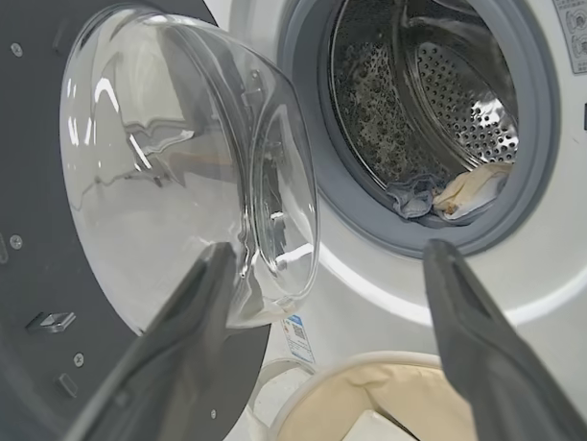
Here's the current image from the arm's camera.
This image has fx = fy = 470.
### What is the distance between the camera and the surface at (527, 49)? Give it in m. Number only.
0.338

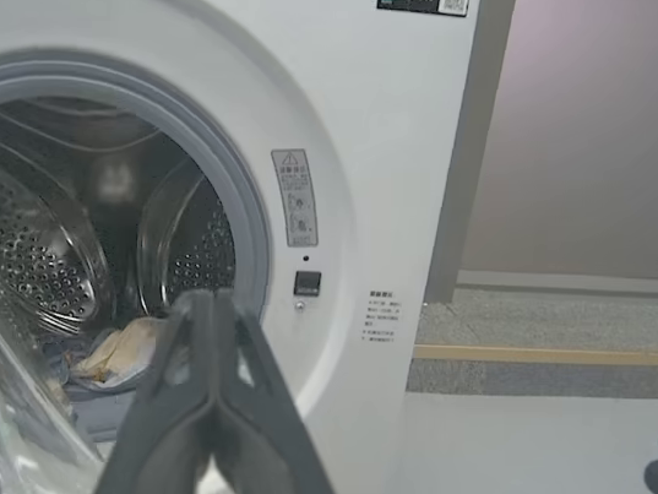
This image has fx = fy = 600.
### What is the distance between the camera and the surface at (514, 313)? Give it in m. Number only.
1.388

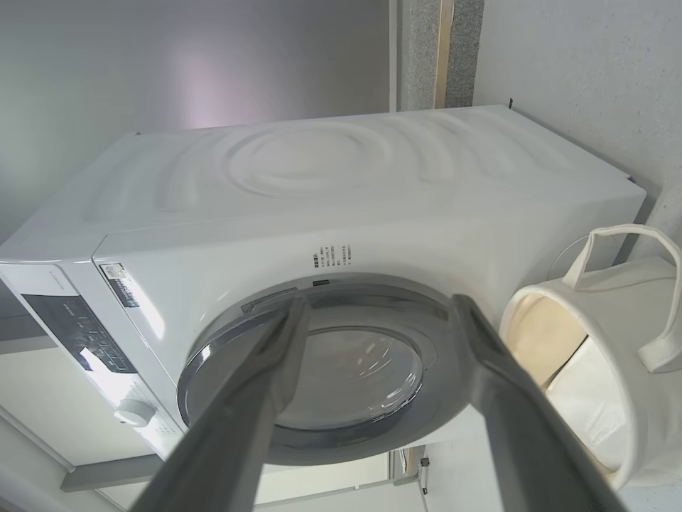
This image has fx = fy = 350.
### What is the distance between the camera and the surface at (38, 235)? Give it in m. Number only.
0.450

